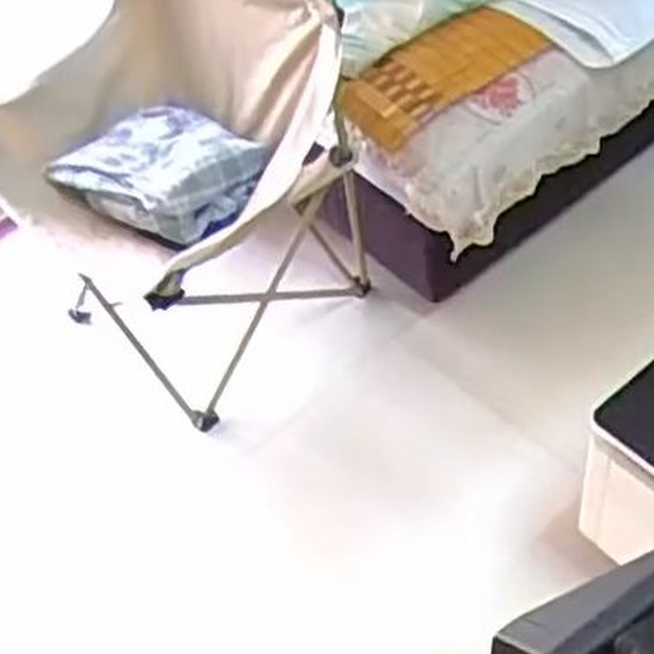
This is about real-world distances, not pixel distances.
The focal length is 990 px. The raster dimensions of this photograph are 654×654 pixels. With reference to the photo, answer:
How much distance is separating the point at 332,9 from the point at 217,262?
1.527ft

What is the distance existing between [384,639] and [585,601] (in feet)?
5.630

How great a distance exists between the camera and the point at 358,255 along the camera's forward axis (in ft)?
6.399

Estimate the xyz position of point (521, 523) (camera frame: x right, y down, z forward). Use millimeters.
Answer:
(376, 380, 1899)

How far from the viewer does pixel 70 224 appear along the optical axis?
1.737m

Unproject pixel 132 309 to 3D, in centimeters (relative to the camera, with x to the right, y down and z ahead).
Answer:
(-34.3, -3.1, 177.8)

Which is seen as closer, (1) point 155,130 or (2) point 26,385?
(1) point 155,130

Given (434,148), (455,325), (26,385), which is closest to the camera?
(434,148)

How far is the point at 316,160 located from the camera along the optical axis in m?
1.805

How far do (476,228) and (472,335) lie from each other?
0.224 m

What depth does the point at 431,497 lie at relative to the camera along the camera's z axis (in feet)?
6.280

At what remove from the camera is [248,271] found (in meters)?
1.764

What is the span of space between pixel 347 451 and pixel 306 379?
6.62 inches

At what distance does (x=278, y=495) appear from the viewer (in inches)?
75.00

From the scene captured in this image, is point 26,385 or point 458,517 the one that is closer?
point 458,517

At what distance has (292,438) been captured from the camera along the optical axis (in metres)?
1.880

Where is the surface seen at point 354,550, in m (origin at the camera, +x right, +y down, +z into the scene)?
(0.054, 0.437, 1.932)

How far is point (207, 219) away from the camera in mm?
1715

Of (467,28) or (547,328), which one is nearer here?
(467,28)

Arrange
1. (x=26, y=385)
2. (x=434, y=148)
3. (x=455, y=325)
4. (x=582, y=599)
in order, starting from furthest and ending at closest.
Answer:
(x=26, y=385), (x=455, y=325), (x=434, y=148), (x=582, y=599)

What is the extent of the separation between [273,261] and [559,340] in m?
0.603

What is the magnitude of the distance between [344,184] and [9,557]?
90.8cm

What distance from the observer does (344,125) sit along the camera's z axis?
1.700 meters
